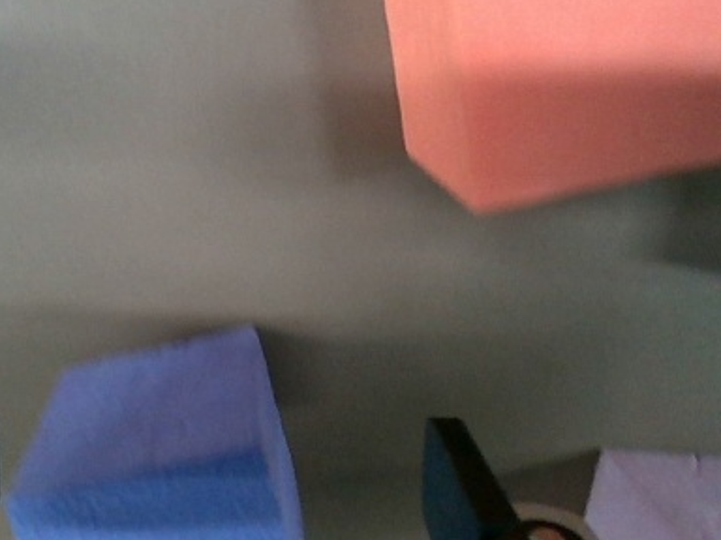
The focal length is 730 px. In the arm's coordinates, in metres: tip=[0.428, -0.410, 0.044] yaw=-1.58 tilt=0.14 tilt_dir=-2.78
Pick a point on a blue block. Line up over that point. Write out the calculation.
Blue block: at (162, 479)
Going straight down, the gripper lands at: (211, 453)
Error right in the picture ~ -0.011 m
Error up in the picture ~ -0.004 m
Picture right, in the arm's axes = (cos(yaw), sin(yaw)) = (cos(-1.58), sin(-1.58)) = (-0.009, -1.000)
Picture up, in the arm's axes = (-sin(yaw), cos(yaw)) = (1.000, -0.009)
Move = error right * picture right + error up * picture up = -0.011 * (-0.009, -1.000) + (-0.004) * (1.000, -0.009) = (-0.004, 0.011) m
Target = tip + move = (0.428, -0.410) + (-0.004, 0.011) = (0.424, -0.399) m
Length of the move = sqrt((-0.004)**2 + 0.011**2) = 0.012 m
Lined up already (within 0.02 m)? 0.012 < 0.02, so yes
